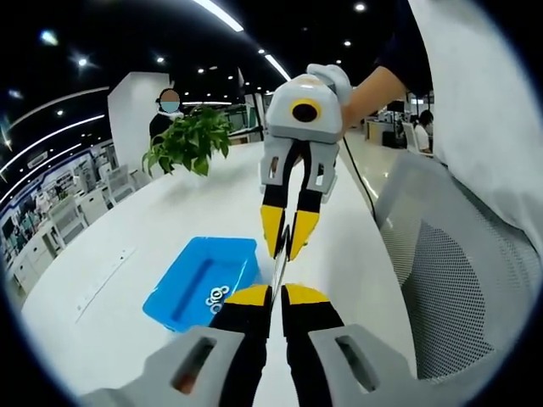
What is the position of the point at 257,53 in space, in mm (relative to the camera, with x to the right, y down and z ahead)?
(-391, -3381, 2947)

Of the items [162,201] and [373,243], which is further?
[162,201]

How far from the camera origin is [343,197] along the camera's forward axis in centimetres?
46.3

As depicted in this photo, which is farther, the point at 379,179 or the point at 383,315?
the point at 379,179

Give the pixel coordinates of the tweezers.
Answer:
(279, 264)

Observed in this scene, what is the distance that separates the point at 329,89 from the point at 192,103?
5.042m

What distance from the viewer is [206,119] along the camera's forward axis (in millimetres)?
608

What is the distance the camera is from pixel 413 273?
215mm

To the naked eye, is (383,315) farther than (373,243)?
No

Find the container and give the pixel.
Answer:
(191,284)

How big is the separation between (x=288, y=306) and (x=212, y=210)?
18.03 inches

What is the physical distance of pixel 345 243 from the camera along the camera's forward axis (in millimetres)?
302

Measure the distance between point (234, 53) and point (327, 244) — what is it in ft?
13.831

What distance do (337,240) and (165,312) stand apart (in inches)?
12.39

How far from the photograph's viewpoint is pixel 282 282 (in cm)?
24.9

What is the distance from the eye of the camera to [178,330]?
0.135 m

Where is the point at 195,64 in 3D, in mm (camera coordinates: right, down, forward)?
(-1711, -3014, 2696)

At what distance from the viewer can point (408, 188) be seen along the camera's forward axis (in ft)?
0.954

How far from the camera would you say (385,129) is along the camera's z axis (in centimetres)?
422.9
